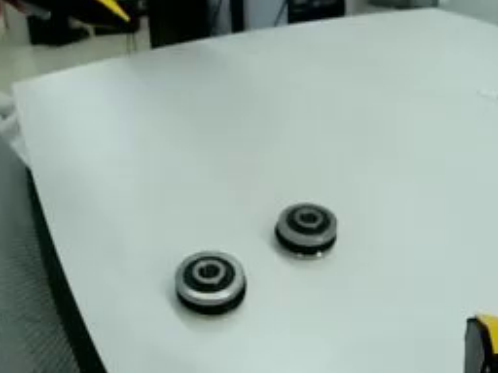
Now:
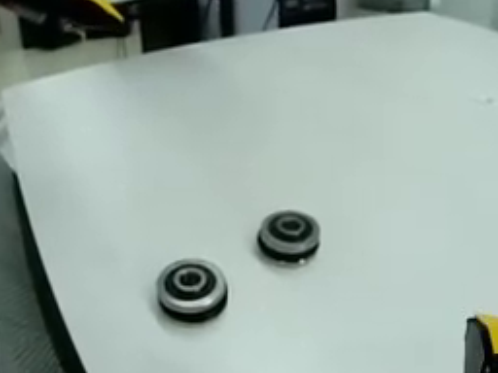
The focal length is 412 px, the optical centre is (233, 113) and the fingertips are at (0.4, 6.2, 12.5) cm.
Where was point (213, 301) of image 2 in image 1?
[232, 294]
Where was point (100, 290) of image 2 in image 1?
[117, 283]
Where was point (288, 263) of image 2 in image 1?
[306, 255]
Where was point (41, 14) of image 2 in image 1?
[47, 12]
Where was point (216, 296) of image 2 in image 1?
[235, 289]
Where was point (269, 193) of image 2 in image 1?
[282, 185]
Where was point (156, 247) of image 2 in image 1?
[171, 240]
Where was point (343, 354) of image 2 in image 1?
[359, 347]
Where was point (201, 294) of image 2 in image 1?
[219, 286]
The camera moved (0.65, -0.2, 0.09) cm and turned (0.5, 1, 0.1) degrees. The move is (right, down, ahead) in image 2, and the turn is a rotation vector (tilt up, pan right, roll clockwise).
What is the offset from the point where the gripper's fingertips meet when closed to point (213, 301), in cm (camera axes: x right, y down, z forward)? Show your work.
Match in image 1: (232, 294)
Lens distortion: too large to triangulate
Estimated depth ≈ 21.9 cm
Right of the camera ≈ -1.1 cm
Down from the camera ≈ 10.8 cm
From the fingertips = (right, down, depth) - fingertips = (-1.1, 10.8, 21.9) - (0.4, 6.2, 12.5) = (-1.5, 4.6, 9.4) cm
Between the fingers? no
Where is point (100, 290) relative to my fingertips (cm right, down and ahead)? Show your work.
Match in image 1: (117, 283)
Lens distortion: too large to triangulate
Estimated depth ≈ 24.1 cm
Right of the camera ≈ -8.7 cm
Down from the camera ≈ 11.5 cm
From the fingertips = (right, down, depth) - fingertips = (-8.7, 11.5, 24.1) - (0.4, 6.2, 12.5) = (-9.1, 5.3, 11.6) cm
Between the fingers? no
